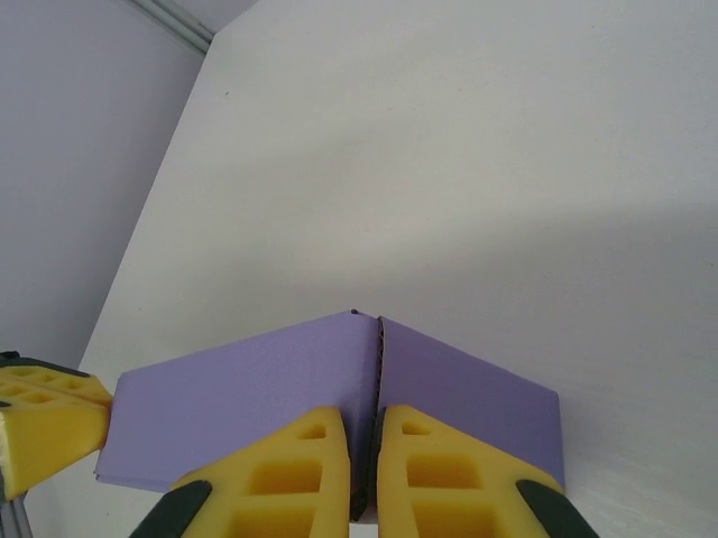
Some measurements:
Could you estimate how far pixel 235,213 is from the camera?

Approx. 381 mm.

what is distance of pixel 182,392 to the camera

Approx. 156 mm.

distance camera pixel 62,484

Approx. 435 mm.

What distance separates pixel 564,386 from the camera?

Approx. 155 mm.

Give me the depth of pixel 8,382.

Approx. 209 mm.

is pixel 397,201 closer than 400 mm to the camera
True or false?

True.

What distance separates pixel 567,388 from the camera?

Approx. 155 mm.

